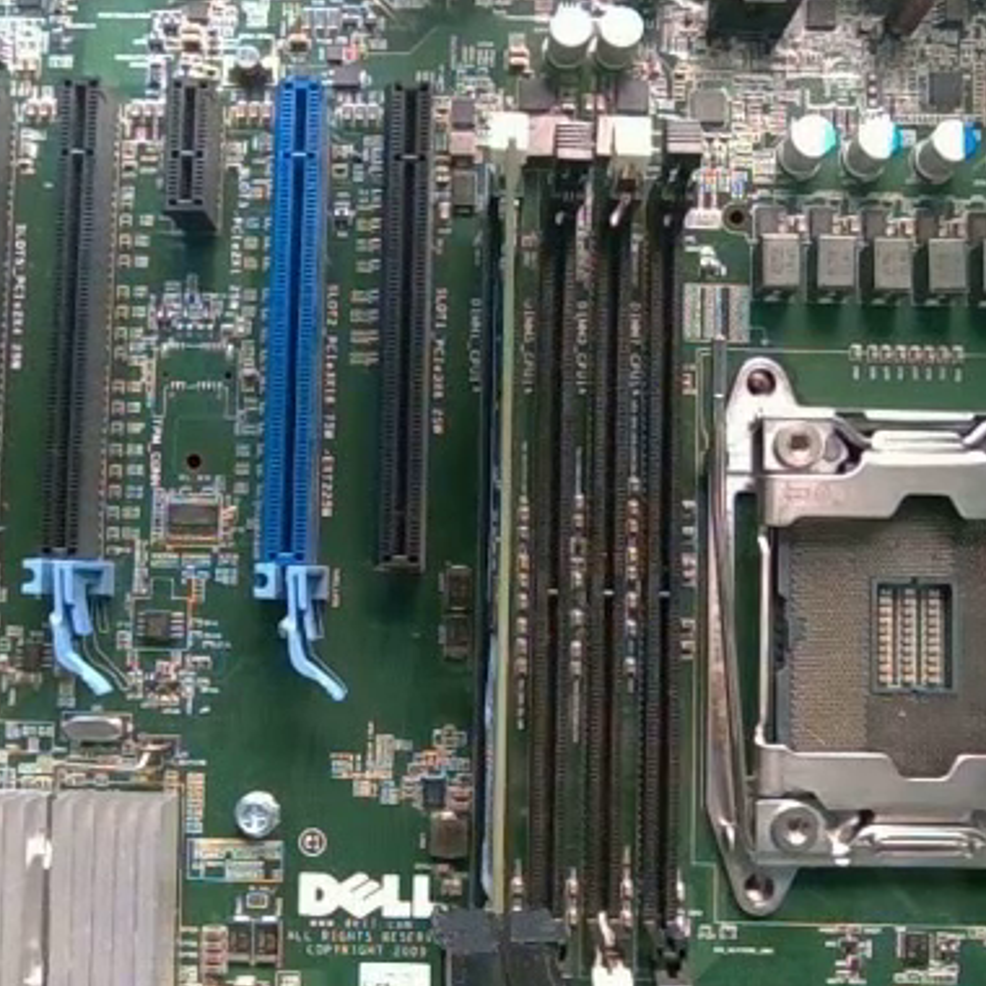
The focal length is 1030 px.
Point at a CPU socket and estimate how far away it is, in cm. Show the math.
Location: (914, 582)
Edge pixels: (915, 865), (923, 411)
Apparent size = √((923 - 915)² + (865 - 411)²) = 454 px
True size ≈ 8.4 cm
Depth = focal length · true size / apparent size = 1030 · 8.4 / 454 = 19.1 cm
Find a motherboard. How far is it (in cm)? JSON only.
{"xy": [385, 421], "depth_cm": 18.9}
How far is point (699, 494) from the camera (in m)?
0.194
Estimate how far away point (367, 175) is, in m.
0.198
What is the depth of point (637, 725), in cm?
18.9
